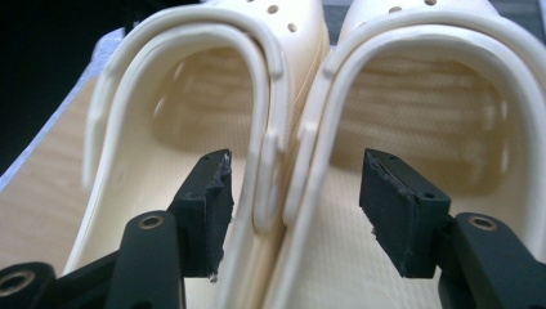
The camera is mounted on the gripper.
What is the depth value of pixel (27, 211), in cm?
39.4 centimeters
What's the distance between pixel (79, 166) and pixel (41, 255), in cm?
13.0 centimeters
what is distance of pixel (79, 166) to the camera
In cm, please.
42.4 centimeters
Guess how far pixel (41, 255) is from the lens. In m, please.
0.357 meters
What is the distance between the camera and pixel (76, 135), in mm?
455 millimeters
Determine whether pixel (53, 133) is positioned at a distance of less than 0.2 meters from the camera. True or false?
false
